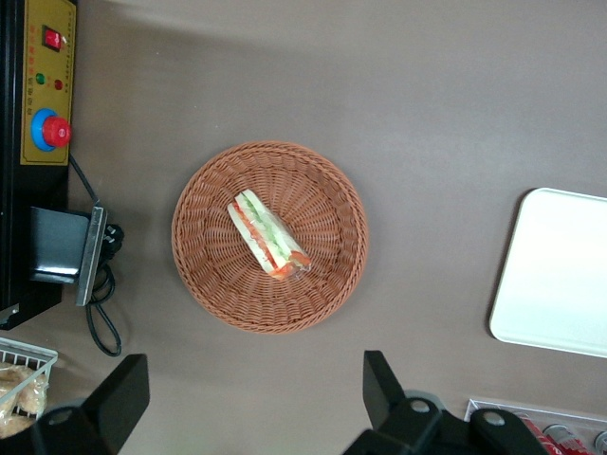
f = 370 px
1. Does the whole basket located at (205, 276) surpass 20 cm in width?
yep
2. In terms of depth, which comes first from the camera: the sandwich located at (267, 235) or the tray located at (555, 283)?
sandwich
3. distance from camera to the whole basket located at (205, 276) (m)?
0.585
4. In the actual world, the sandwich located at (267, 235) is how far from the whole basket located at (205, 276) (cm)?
15.5
